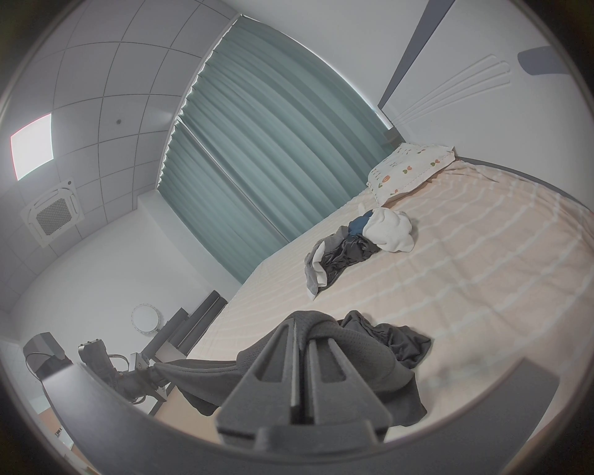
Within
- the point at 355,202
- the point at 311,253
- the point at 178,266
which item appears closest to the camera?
the point at 311,253

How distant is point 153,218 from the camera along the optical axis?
2382 millimetres

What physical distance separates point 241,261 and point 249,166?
5.468ft

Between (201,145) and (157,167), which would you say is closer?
(201,145)

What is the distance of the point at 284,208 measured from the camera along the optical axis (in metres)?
1.972

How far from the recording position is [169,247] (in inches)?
99.45

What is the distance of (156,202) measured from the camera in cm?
252.0

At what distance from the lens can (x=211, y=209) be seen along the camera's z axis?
238.4 centimetres

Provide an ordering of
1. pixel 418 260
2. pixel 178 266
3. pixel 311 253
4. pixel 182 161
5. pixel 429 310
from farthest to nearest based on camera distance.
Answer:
pixel 178 266 > pixel 182 161 > pixel 311 253 > pixel 418 260 > pixel 429 310

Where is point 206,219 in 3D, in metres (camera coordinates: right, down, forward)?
(-1.556, -0.313, 2.538)

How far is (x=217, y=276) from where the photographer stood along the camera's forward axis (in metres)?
2.854

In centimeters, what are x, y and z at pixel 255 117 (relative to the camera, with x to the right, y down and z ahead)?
(-45.2, -132.8, 149.6)

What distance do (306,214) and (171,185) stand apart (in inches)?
101.71

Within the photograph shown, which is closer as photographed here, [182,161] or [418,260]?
[418,260]

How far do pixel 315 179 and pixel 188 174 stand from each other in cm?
204.3

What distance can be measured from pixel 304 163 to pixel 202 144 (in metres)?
1.500

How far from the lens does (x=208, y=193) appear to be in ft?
7.320

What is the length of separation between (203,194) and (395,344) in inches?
109.72

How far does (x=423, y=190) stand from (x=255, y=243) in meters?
2.243

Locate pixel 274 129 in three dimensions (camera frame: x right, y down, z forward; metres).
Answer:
(-0.232, -1.158, 1.515)

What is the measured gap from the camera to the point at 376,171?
0.960 m

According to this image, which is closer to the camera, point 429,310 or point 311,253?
point 429,310

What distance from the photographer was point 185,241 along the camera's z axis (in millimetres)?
2681
